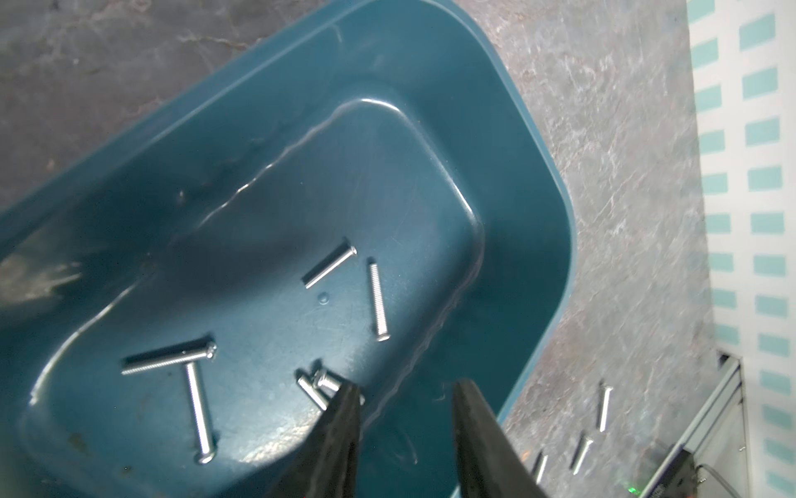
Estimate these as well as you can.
What planar move lines the claw up with the screw @ [349, 253], no forward motion?
[a] right: 0.029 m, up: 0.012 m [b] left: 0.029 m, up: 0.012 m
b
Distance the end effector must still advance to come level with the screw @ [349, 253]?
[a] 0.038 m [b] 0.074 m
b
